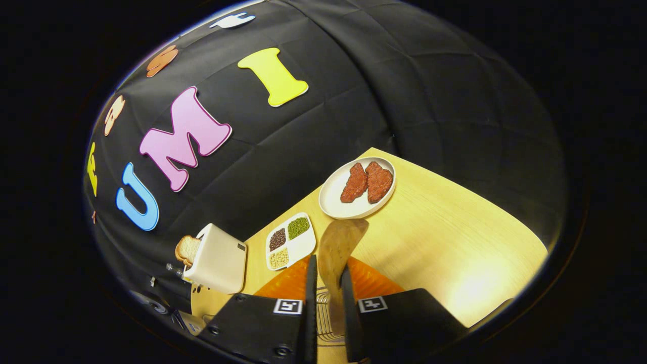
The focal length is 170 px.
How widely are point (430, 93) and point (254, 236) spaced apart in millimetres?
916

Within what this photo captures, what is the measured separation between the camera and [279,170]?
1.935 feet

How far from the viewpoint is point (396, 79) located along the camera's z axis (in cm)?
48.5

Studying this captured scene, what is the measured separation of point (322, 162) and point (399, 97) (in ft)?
1.56

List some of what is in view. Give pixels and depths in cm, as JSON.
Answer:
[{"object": "white toaster", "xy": [217, 259], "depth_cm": 33.1}, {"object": "wooden spoon", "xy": [339, 241], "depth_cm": 10.8}, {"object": "divided seasoning tray", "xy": [290, 240], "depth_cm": 38.7}, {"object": "plate", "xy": [333, 199], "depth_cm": 41.9}]

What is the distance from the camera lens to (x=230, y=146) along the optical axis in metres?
0.48

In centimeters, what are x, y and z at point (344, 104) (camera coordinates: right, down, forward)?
(8.3, -38.4, 59.6)

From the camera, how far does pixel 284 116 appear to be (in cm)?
52.7

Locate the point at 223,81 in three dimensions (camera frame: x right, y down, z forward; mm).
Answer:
(-375, -435, 377)

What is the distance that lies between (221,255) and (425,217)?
0.52 metres

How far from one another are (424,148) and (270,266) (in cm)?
82.5

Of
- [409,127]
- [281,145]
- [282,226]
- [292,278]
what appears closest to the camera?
[292,278]

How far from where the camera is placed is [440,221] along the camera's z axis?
225mm

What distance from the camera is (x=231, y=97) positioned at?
16.54 inches

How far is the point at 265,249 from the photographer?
42.6 cm

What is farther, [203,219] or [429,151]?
[429,151]

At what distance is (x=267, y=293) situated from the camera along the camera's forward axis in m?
0.07

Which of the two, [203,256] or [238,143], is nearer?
[203,256]
